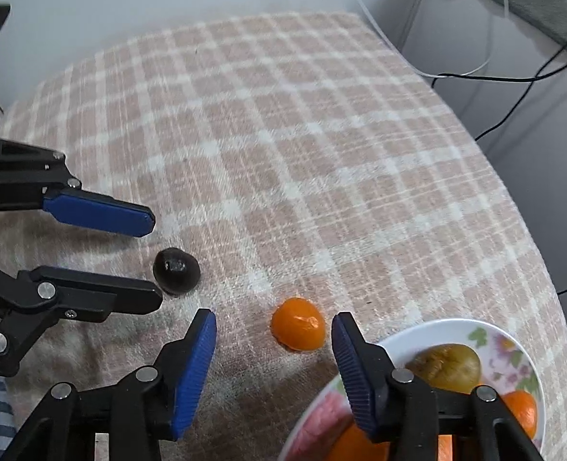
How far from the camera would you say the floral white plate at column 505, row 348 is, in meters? Its depth is about 0.125 m.
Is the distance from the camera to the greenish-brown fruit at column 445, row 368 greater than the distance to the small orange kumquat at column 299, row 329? Nope.
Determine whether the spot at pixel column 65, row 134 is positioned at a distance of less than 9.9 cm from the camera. Nope.
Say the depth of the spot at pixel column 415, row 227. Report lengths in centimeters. It's about 18.7 cm away.
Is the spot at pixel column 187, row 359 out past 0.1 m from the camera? Nope.
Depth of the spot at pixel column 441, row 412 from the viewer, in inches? 2.5 in.
